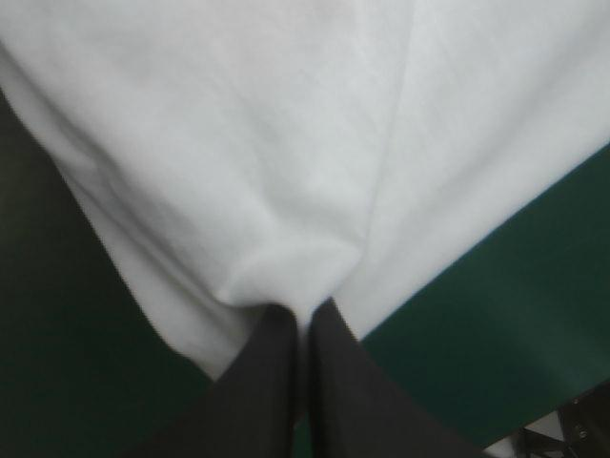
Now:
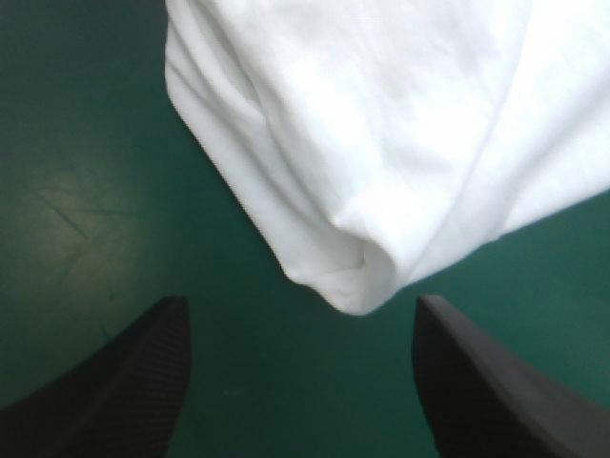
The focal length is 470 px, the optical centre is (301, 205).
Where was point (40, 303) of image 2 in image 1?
out of view
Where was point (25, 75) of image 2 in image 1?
out of view
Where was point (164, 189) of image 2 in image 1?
[48, 223]
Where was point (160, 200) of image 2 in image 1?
[46, 235]
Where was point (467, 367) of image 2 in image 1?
on the gripper
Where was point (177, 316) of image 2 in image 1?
on the gripper
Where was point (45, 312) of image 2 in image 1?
out of view
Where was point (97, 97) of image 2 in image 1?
out of view
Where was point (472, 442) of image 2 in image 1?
on the gripper
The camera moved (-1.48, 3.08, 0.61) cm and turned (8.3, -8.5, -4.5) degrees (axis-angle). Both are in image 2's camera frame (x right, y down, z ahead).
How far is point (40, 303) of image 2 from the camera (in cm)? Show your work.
Same point in image 1: out of view, so can't triangulate
Depth by eye ≈ 17.1 cm
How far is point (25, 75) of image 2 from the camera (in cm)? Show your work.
Same point in image 1: out of view, so can't triangulate
Depth by eye ≈ 15.5 cm
